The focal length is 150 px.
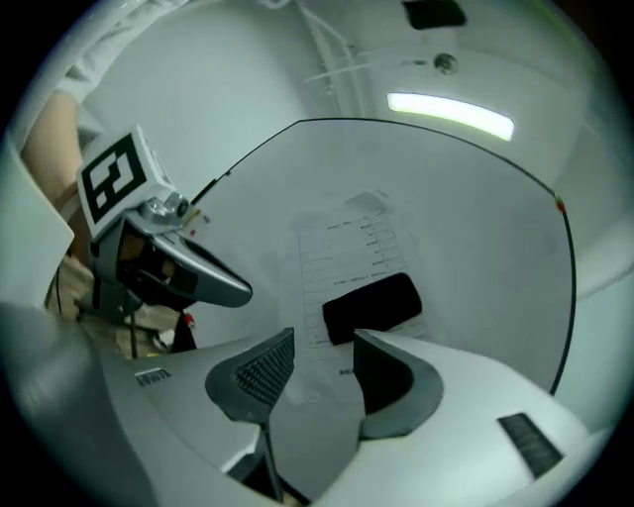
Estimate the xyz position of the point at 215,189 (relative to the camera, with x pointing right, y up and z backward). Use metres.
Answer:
(-0.473, 0.293, -0.574)

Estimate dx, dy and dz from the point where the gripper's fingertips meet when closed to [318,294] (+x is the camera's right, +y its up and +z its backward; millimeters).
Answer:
(7, -7, -107)

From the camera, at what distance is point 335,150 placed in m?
0.402

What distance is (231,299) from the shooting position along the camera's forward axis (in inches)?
4.90

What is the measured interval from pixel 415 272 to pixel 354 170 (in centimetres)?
26.8

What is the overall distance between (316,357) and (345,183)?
0.327m

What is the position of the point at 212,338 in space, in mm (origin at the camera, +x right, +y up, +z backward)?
(-208, -166, -234)

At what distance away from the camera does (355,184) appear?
298 mm

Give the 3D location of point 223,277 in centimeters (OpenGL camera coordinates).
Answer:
(-8.4, -2.1, -11.7)

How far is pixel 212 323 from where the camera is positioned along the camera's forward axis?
0.814ft

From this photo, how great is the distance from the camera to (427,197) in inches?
9.34

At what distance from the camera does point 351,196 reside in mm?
284

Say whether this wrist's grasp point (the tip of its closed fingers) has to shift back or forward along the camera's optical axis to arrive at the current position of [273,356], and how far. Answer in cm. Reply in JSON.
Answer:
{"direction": "back", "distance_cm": 3.3}

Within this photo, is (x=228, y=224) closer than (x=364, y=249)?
No

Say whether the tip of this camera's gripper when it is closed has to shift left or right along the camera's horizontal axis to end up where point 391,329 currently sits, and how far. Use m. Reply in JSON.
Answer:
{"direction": "right", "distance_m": 0.098}

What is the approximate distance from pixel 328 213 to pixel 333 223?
0.092 feet

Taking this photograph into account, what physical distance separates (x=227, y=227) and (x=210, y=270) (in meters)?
0.328

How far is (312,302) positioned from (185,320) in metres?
0.319

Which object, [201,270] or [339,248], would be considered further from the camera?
[339,248]

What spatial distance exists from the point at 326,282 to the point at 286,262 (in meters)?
0.082

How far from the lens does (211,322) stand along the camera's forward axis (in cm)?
25.0

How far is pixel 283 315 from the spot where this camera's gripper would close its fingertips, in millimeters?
125

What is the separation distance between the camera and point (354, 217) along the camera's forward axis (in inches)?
10.12

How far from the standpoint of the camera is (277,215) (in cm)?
32.4

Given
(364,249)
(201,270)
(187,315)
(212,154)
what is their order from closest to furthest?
(201,270), (364,249), (187,315), (212,154)

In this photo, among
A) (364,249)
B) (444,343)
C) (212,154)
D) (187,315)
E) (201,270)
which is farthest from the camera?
(212,154)
